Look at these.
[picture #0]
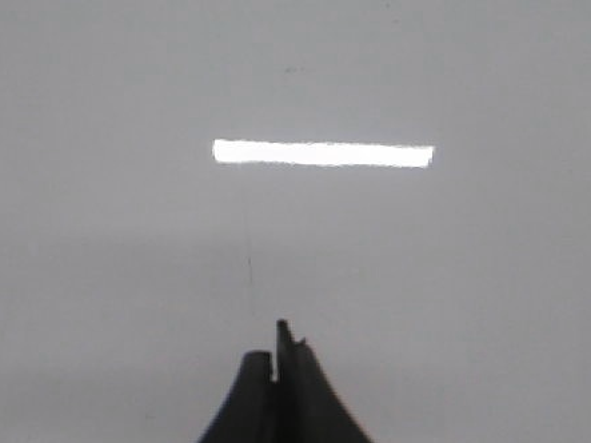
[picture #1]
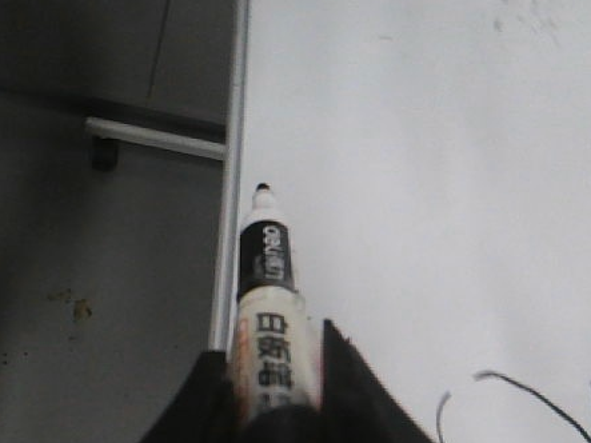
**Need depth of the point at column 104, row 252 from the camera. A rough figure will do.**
118 cm

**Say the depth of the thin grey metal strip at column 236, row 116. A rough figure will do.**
55 cm

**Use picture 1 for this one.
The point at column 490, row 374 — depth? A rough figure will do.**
33 cm

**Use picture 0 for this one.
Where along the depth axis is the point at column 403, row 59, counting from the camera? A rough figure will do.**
31 cm

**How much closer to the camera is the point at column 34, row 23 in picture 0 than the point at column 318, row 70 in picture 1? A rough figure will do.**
19 cm

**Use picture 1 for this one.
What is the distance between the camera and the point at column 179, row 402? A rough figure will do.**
9 cm

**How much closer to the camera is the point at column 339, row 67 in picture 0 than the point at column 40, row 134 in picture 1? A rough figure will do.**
92 cm

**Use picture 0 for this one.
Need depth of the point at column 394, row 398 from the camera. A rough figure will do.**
32 cm

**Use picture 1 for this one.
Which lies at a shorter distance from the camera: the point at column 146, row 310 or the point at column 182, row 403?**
the point at column 182, row 403

